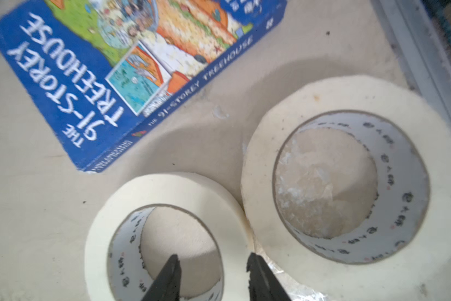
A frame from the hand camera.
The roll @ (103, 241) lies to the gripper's left.
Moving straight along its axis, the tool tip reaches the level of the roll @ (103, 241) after 2.5 cm.
